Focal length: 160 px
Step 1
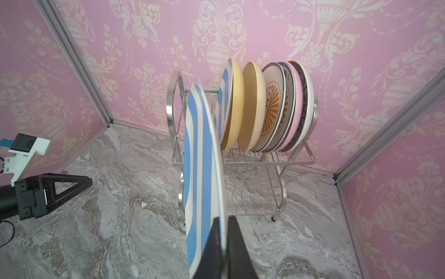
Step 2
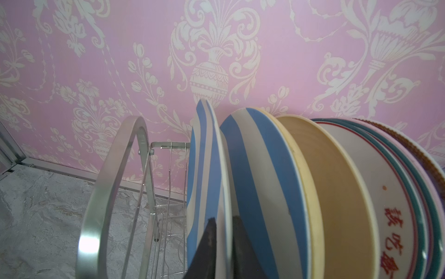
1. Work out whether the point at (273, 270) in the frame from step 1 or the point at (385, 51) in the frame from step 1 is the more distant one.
point at (273, 270) in the frame from step 1
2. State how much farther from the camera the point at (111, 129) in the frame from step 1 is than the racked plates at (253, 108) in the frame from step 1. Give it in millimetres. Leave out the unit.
505
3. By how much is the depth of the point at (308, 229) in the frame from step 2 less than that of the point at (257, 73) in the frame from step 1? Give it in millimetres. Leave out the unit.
207
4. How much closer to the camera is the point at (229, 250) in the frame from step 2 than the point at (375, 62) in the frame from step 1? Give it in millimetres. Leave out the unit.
353
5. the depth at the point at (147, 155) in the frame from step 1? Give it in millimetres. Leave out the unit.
707
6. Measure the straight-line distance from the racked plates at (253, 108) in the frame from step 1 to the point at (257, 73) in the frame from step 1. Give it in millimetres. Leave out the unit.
64
